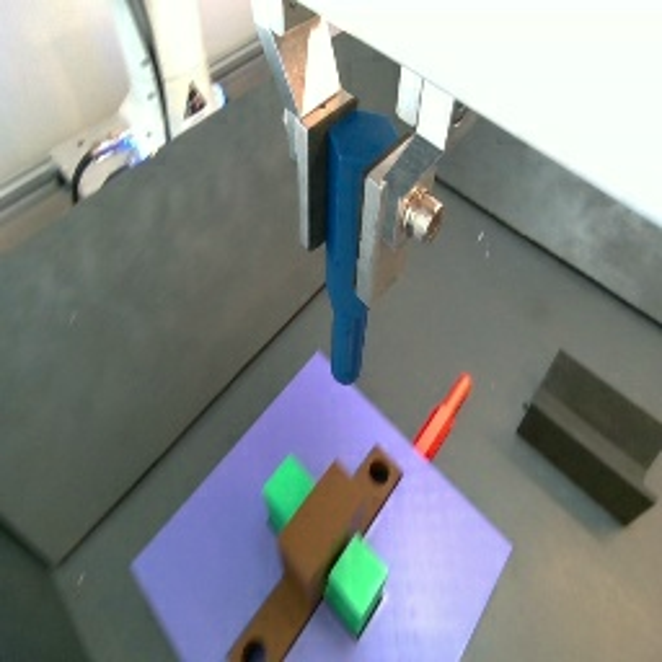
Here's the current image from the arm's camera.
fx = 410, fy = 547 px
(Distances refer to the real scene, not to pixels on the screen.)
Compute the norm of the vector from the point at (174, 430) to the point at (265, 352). About 127 mm, straight-line.
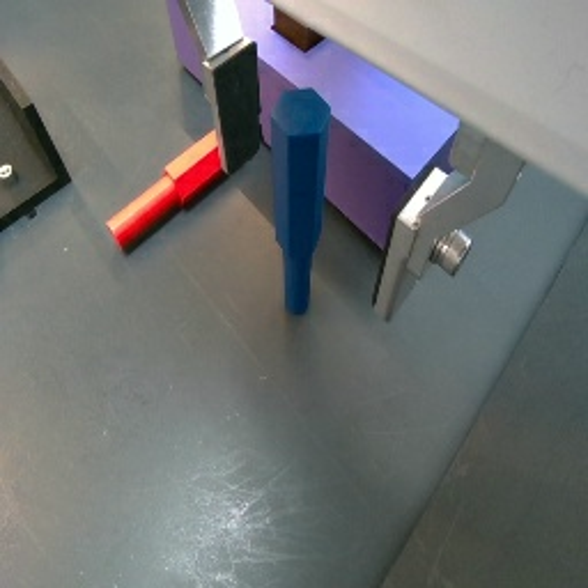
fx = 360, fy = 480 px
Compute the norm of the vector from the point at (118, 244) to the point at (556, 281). About 269 mm, straight-line.
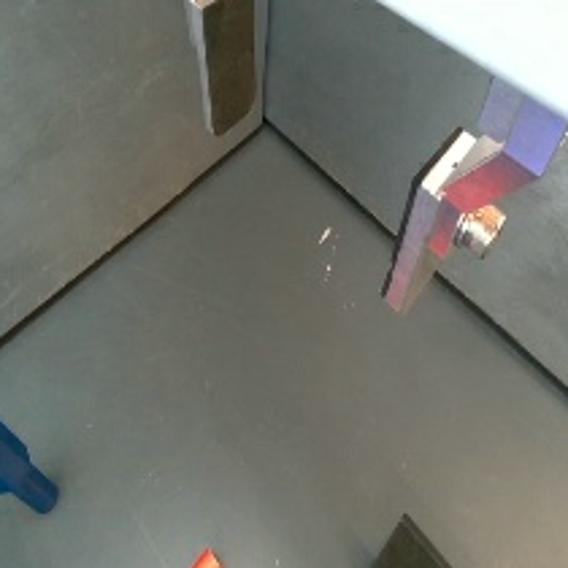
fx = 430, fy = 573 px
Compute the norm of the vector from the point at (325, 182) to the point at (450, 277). About 133 mm, straight-line.
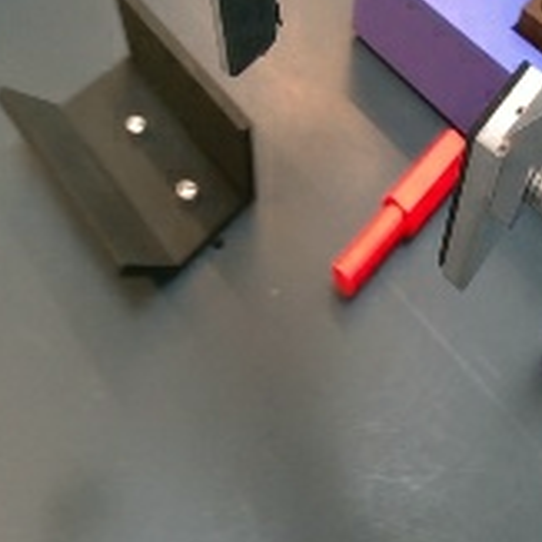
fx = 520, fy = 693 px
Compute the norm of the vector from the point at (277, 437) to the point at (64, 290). About 130 mm, straight-line.
